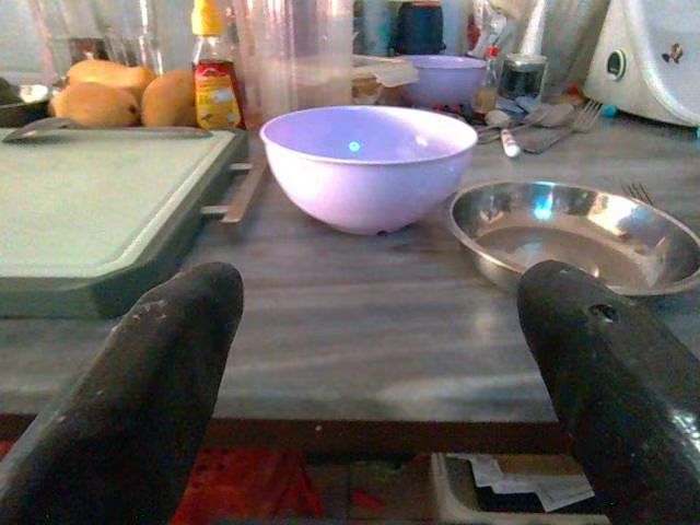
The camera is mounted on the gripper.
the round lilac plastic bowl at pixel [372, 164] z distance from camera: 23.7 cm
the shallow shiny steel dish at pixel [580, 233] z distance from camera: 29.4 cm
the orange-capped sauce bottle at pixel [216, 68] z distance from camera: 46.0 cm
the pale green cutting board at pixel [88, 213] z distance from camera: 28.0 cm
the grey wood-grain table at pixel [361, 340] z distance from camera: 21.1 cm
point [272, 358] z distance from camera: 20.0 cm
